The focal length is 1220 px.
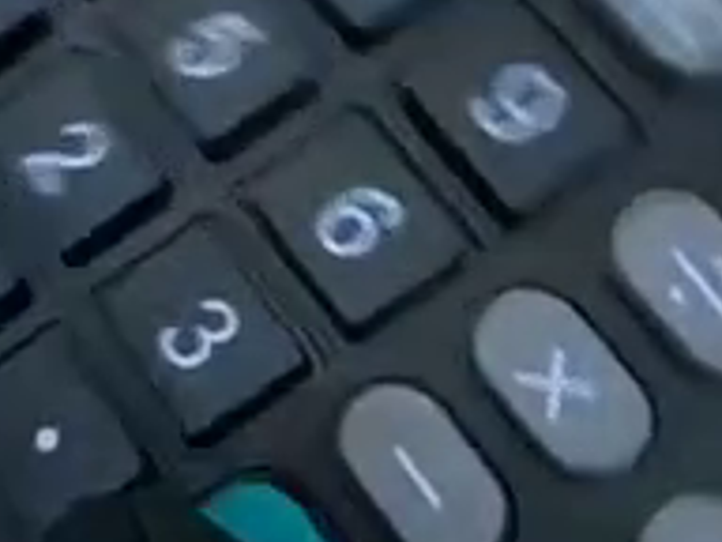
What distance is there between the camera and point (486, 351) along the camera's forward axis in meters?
0.12

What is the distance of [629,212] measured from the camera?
0.413ft

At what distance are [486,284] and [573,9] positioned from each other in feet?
0.10

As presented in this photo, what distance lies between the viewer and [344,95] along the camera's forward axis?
0.13 metres

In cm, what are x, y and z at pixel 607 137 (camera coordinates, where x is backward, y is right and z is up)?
(-12.8, 2.2, 1.3)

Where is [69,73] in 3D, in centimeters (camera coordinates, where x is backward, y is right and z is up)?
(-12.5, -3.0, 2.1)

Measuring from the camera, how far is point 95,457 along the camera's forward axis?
0.368ft

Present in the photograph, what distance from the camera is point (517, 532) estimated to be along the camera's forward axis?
11.4 cm

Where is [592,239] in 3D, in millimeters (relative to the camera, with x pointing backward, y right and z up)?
(-125, 21, 3)

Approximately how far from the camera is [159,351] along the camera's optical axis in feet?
0.38

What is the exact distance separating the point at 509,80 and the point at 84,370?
0.165ft

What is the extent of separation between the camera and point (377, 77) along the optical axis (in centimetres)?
12.8

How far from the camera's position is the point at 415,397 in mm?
117

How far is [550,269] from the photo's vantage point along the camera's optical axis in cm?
12.4

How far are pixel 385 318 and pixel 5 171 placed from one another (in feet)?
0.13
